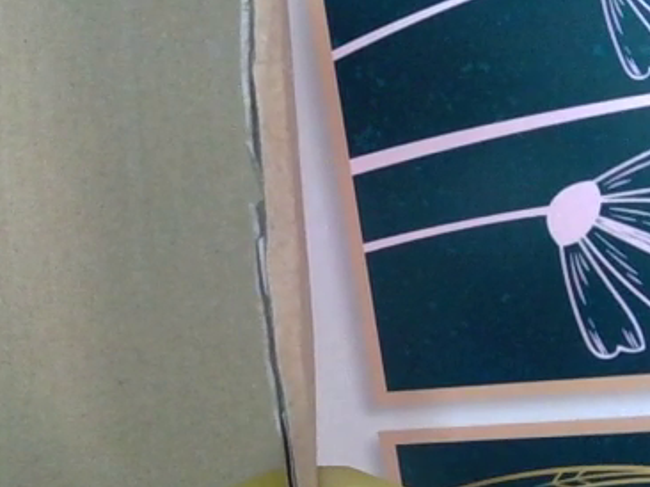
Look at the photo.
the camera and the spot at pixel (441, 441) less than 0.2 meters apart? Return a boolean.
false
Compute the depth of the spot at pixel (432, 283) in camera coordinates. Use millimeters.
473 millimeters
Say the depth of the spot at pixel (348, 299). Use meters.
0.486 meters
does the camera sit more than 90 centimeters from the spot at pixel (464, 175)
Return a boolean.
false
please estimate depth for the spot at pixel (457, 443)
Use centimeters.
50.6 centimeters
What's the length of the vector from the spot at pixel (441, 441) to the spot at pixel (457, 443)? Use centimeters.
1.1 centimeters
